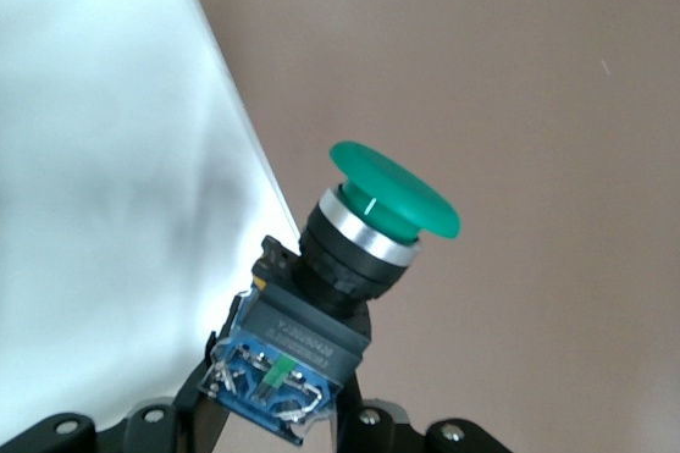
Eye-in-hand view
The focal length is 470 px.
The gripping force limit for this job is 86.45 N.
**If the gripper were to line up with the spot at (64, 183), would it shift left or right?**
left

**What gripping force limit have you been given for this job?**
The gripping force limit is 86.45 N.

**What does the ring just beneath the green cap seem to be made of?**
Shiny silver metal.

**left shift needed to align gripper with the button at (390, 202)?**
no

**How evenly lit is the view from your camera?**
It is uneven, with a bright, washed-out glare on the pale surface at the left.

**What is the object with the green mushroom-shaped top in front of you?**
It is a push-button switch.

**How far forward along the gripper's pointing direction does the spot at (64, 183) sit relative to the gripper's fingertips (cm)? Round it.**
15 centimetres

